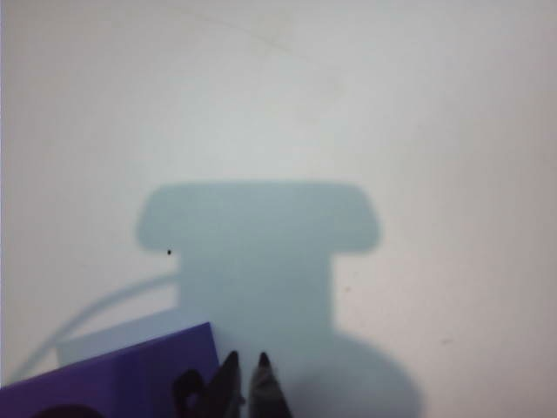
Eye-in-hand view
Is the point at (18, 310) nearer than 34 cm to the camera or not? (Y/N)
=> Y
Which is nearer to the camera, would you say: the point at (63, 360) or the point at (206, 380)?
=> The point at (206, 380).
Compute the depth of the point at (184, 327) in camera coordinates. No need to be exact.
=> It's about 13 cm away.
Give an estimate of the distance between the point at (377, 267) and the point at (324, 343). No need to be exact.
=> 3 cm
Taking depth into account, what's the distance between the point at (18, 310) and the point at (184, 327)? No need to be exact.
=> Approximately 6 cm.
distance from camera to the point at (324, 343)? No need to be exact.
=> The depth is 13 cm.
